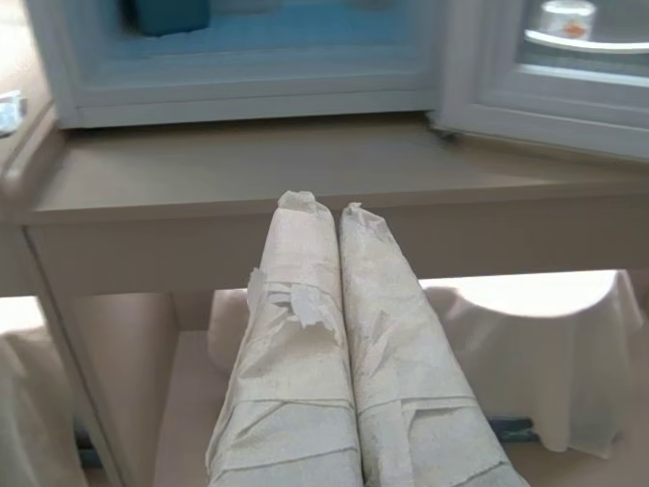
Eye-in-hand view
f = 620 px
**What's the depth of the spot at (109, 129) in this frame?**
60.7 cm

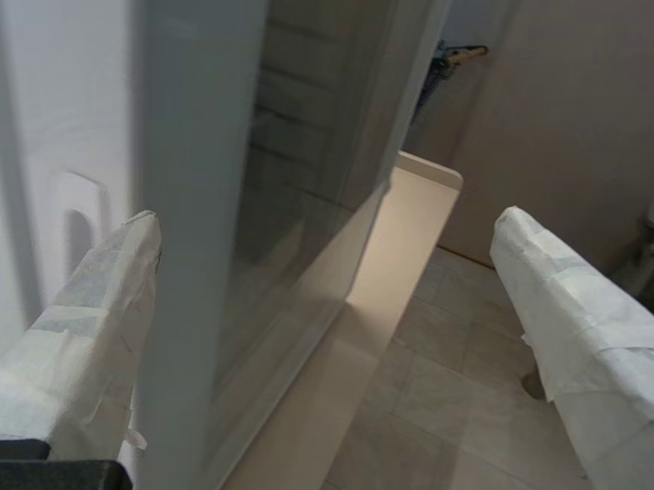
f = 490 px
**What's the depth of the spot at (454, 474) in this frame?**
160.2 cm

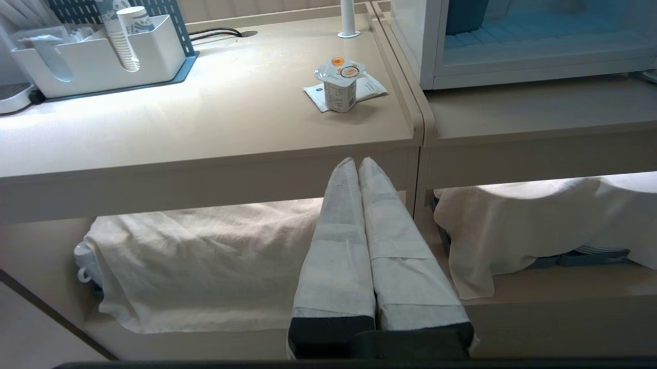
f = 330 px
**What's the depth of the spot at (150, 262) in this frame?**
83.3 cm

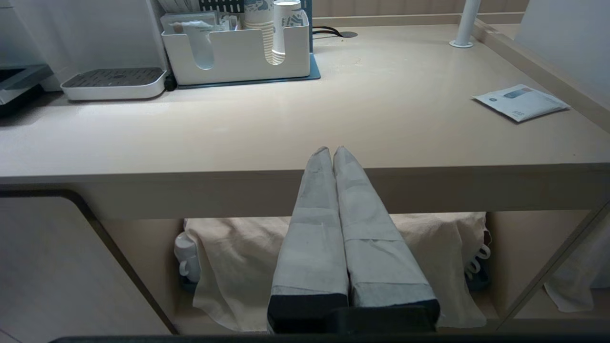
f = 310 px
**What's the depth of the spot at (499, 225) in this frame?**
73.5 cm

